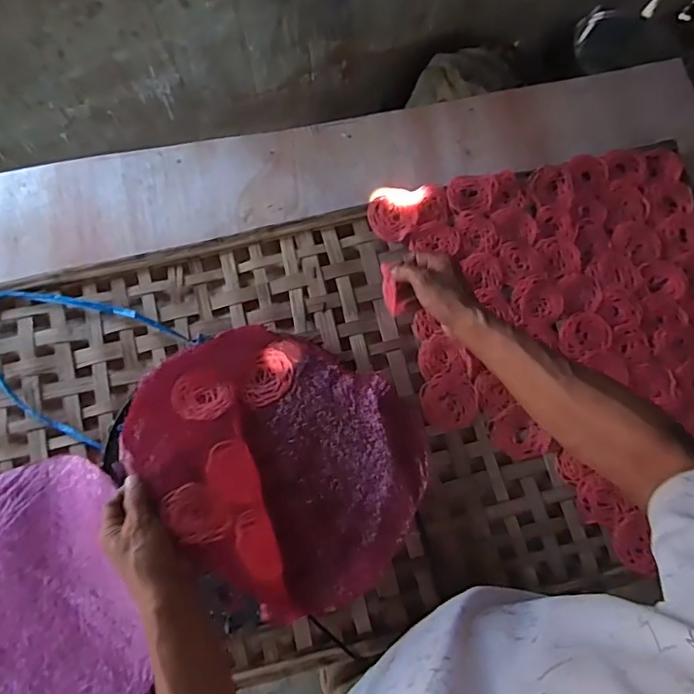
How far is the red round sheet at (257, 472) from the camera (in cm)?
60.5
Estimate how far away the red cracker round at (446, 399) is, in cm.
70.6
